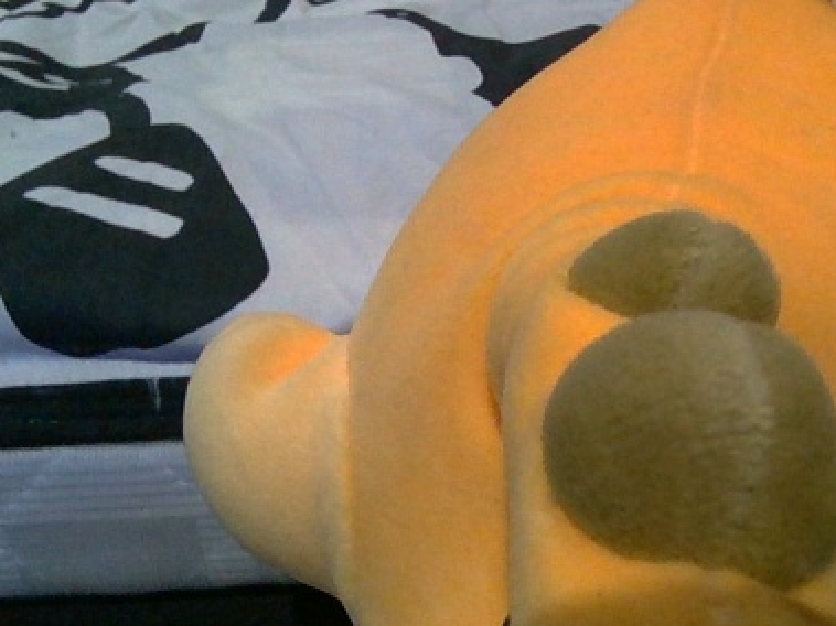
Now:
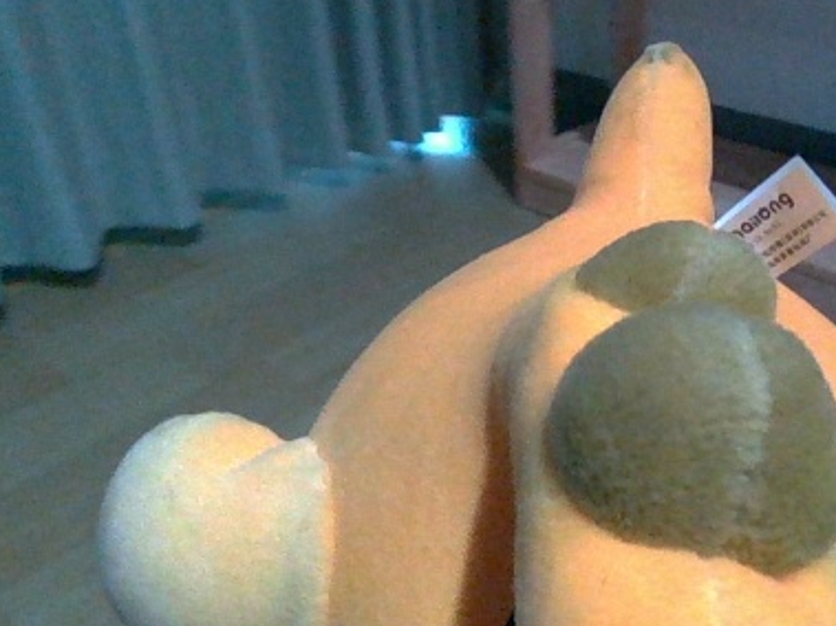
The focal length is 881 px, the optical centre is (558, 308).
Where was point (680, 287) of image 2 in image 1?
moved
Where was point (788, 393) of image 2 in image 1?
on the gripper
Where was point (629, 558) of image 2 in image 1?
moved
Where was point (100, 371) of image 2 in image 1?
hidden
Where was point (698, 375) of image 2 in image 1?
moved
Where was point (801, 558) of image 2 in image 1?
on the gripper
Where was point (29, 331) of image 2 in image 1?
hidden
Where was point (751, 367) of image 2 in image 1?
on the gripper
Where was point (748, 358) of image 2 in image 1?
on the gripper
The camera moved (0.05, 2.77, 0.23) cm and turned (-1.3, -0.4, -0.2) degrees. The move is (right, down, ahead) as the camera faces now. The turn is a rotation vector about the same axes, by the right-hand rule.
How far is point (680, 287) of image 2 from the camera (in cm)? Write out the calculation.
Same point in image 1: it moved, so can't triangulate
Depth: about 8.3 cm
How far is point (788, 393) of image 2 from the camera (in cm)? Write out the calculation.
Same point in image 1: it moves with the camera, so can't triangulate
Depth: about 6.7 cm
